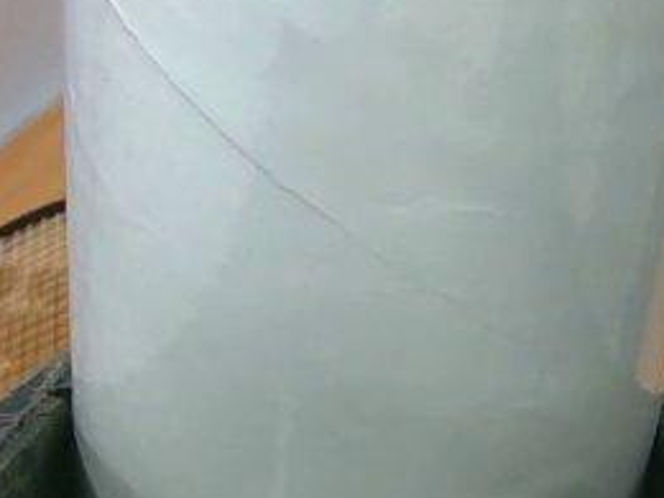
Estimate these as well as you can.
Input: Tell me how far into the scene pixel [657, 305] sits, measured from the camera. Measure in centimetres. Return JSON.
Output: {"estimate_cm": 9.7}
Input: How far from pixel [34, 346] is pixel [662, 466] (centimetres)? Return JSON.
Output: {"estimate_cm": 50.5}
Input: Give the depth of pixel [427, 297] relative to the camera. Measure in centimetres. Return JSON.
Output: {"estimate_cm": 8.6}
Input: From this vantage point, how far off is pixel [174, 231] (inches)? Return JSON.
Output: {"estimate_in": 3.5}
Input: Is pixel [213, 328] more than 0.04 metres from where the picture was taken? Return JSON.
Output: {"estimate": true}
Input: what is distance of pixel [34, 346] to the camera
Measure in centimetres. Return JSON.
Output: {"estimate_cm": 57.9}
